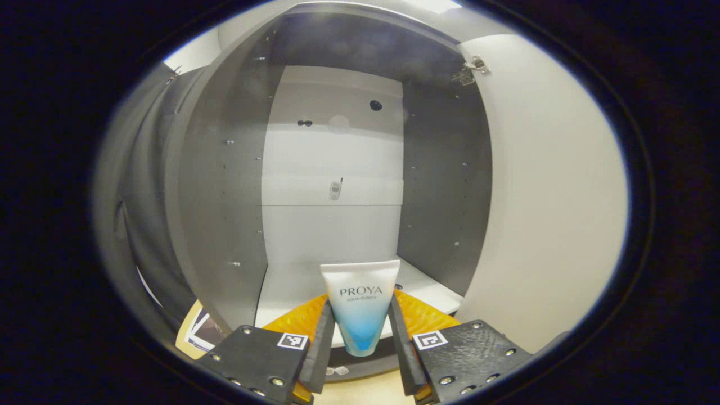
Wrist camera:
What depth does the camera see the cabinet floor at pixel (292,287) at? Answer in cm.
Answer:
27.8
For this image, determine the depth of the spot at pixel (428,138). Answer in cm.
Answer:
32.6
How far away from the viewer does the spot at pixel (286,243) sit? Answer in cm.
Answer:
34.6
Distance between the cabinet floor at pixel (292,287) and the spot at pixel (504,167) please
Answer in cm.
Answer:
39.7
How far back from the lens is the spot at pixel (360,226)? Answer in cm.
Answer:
39.0
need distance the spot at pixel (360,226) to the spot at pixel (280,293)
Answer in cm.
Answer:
22.8
